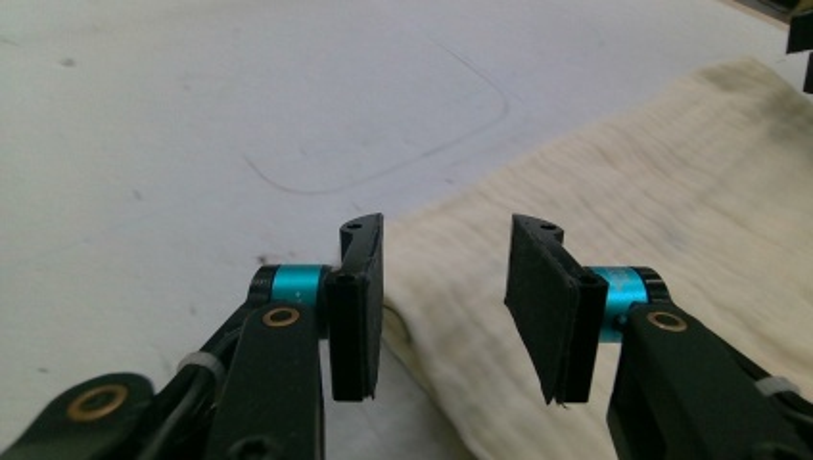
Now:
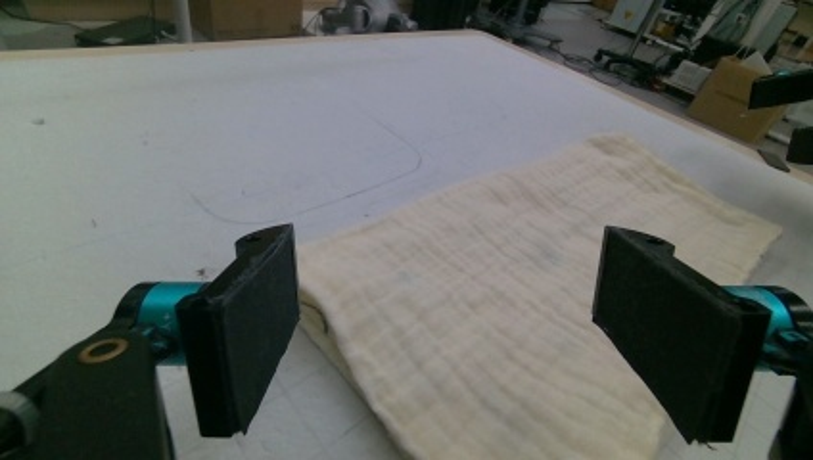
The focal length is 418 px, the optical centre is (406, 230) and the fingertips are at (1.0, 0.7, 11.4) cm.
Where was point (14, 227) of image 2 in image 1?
[51, 200]
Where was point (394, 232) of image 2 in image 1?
[482, 209]
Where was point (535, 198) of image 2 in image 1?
[650, 157]
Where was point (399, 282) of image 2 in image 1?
[492, 276]
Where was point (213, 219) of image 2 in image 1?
[271, 188]
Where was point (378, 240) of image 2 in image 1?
[464, 221]
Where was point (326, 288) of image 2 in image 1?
[405, 287]
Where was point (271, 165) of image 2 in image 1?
[333, 115]
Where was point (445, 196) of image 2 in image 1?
[542, 158]
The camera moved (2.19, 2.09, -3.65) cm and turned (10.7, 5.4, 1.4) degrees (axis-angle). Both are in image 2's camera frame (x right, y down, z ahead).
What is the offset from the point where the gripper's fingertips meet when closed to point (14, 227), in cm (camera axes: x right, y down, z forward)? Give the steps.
Same point in image 1: (51, 200)
Lens distortion: small
With the camera's turn undone = (51, 200) rotated by (-10.7, -5.4, -1.4) degrees = (-25, 289)
Shift in y = 289 - 227 = 62 px
Pixels from centre = 289 - 230 = 59 px
Depth = (focal length * move down - pixels from centre * move ahead) / shift = (418 * 2.09 - 59 * (-3.65)) / 62 = (873.62 - (-215.35)) / 62 = 1088.97 / 62 = 17.6 cm
Right of the camera ~ -16.7 cm
Down from the camera ~ -0.1 cm
From the fingertips = (right, down, depth) - fingertips = (-16.7, -0.1, 17.6) - (1.0, 0.7, 11.4) = (-17.7, -0.8, 6.2) cm
Would closing now pinch that exact spot? no
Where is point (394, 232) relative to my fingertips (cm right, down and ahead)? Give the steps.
Same point in image 1: (482, 209)
Lens distortion: small
With the camera's turn undone = (482, 209) rotated by (-10.7, -5.4, -1.4) degrees = (443, 286)
Shift in y = 286 - 232 = 54 px
Pixels from centre = 286 - 230 = 56 px
Depth = (focal length * move down - pixels from centre * move ahead) / shift = (418 * 2.09 - 56 * (-3.65)) / 54 = (873.62 - (-204.4)) / 54 = 1078.02 / 54 = 20.0 cm
Right of the camera = (x - centre x) * depth / focal length = (394 - 406) * 20.0 / 418 = -0.6 cm
Down from the camera = (y - centre y) * depth / focal length = (232 - 230) * 20.0 / 418 = 0.1 cm
From the fingertips = (right, down, depth) - fingertips = (-0.6, 0.1, 20.0) - (1.0, 0.7, 11.4) = (-1.6, -0.6, 8.6) cm
Would closing now pinch that exact spot? no
